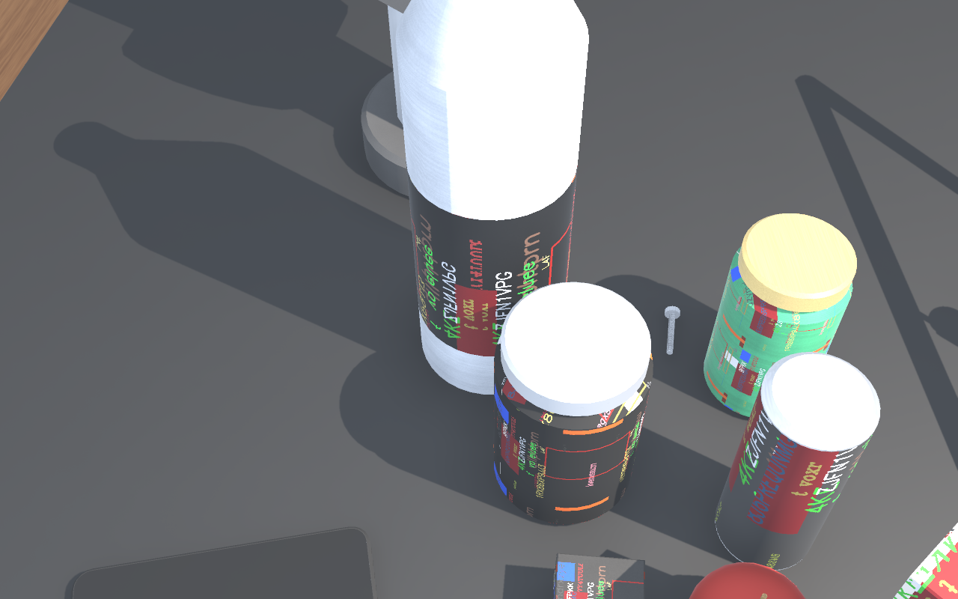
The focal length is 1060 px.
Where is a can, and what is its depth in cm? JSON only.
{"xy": [795, 457], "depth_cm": 47.5}
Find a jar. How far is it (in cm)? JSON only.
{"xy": [569, 400], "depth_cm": 48.9}
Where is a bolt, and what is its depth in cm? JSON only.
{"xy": [672, 316], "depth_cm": 66.5}
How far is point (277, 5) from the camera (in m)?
0.88
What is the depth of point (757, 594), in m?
0.50
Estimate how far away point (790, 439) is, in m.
0.47
